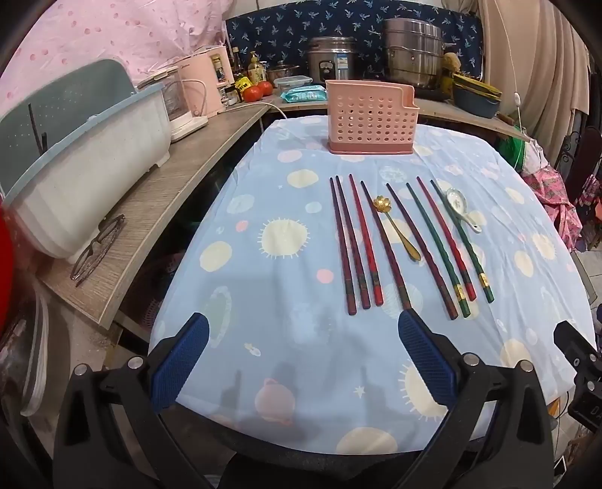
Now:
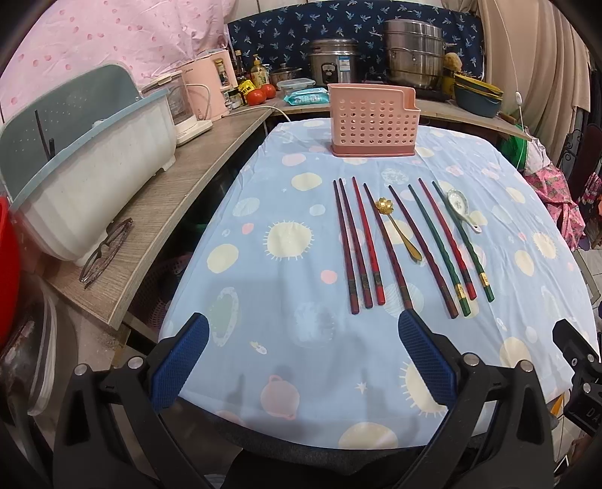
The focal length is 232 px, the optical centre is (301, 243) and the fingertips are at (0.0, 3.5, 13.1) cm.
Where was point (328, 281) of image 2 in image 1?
[324, 281]
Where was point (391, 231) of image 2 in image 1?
[389, 230]
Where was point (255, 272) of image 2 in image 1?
[249, 271]
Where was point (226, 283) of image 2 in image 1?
[220, 282]
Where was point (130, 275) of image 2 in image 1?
[122, 273]
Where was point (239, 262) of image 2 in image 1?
[232, 260]
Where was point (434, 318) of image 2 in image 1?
[433, 319]
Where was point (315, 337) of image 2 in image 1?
[311, 339]
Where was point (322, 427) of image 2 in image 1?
[320, 432]
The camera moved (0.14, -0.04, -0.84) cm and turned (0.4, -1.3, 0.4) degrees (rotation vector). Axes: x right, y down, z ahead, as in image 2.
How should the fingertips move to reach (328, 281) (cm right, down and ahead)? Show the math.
Same point in image 1: (324, 281)
Lens distortion: small
Without the rotation = (324, 281) rotated by (-0.4, 1.3, -0.4) degrees = (330, 283)
Parallax in x = 330 - 328 = 2 px, too small to triangulate
Estimated depth ≈ 25.3 cm
Right of the camera = (x - centre x) × depth / focal length = (328 - 301) × 25.3 / 232 = 2.9 cm
Down from the camera = (y - centre y) × depth / focal length = (281 - 243) × 25.3 / 232 = 4.1 cm
From the fingertips = (right, down, depth) - fingertips = (2.9, 4.1, 25.3) - (0.0, 3.5, 13.1) = (2.9, 0.6, 12.2) cm
If I closed now, would that point be between the fingertips? no
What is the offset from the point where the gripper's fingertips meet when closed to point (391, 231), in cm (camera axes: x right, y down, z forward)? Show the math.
Same point in image 1: (389, 230)
Lens distortion: small
Without the rotation = (389, 230) rotated by (-0.4, 1.3, -0.4) degrees = (395, 231)
Parallax in x = 395 - 391 = 4 px, too small to triangulate
Estimated depth ≈ 29.4 cm
Right of the camera ≈ 12.0 cm
Down from the camera ≈ -1.7 cm
From the fingertips = (right, down, depth) - fingertips = (12.0, -1.7, 29.4) - (0.0, 3.5, 13.1) = (12.0, -5.2, 16.3) cm
If I closed now, would that point be between the fingertips? no
